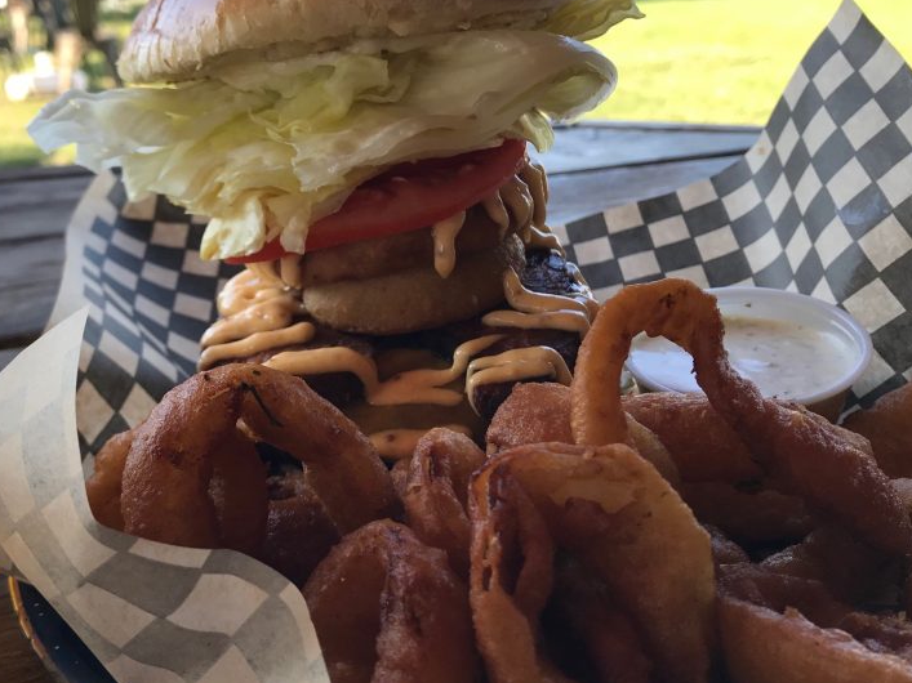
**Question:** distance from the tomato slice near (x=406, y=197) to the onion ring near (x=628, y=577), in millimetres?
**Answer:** 143

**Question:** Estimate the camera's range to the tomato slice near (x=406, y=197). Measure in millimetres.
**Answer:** 383

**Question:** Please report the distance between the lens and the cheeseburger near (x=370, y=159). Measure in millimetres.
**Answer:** 379

